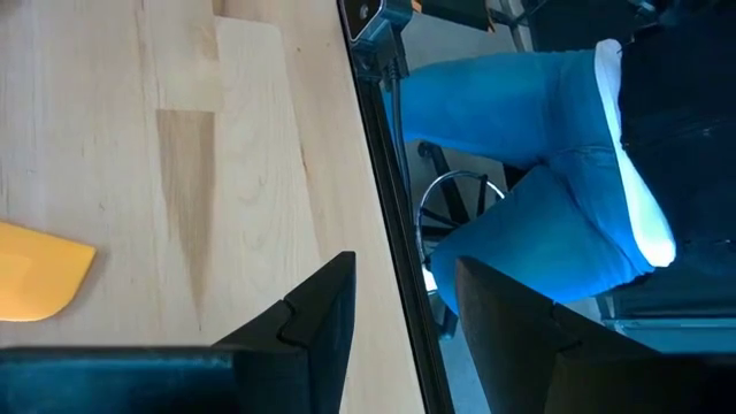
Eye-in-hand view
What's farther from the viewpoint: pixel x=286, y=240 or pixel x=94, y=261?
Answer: Pixel x=286, y=240.
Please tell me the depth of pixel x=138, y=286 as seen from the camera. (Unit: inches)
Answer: About 7.3 inches.
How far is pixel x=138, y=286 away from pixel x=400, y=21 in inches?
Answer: About 9.0 inches.
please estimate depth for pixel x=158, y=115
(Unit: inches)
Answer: About 8.4 inches.
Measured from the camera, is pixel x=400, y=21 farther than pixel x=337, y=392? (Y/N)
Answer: Y.
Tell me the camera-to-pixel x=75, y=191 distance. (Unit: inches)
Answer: About 7.3 inches.
